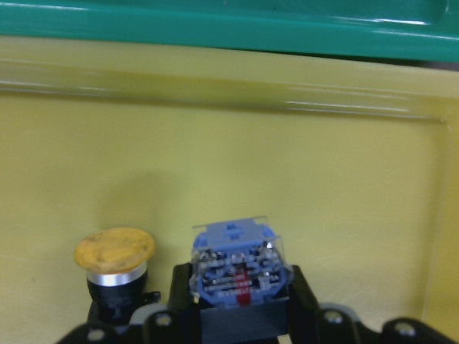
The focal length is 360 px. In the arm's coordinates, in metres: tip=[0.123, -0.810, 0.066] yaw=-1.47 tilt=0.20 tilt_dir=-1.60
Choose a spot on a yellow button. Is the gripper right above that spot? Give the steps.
Yellow button: pixel (114, 250)
Where the gripper would land: (238, 289)
Error right in the image ~ -0.054 m
Error up in the image ~ 0.012 m
Image right, in the arm's axes = (cos(yaw), sin(yaw)) = (cos(-1.47), sin(-1.47)) = (0.101, -0.995)
Image up, in the arm's axes = (-sin(yaw), cos(yaw)) = (0.995, 0.101)
Move = error right * image right + error up * image up = -0.054 * (0.101, -0.995) + 0.012 * (0.995, 0.101) = (0.006, 0.055) m
Goal = tip + move = (0.123, -0.810) + (0.006, 0.055) = (0.129, -0.755) m
Distance to move = sqrt(0.006**2 + 0.055**2) = 0.055 m
Lined up (within 0.02 m)? 0.055 >= 0.02, so no
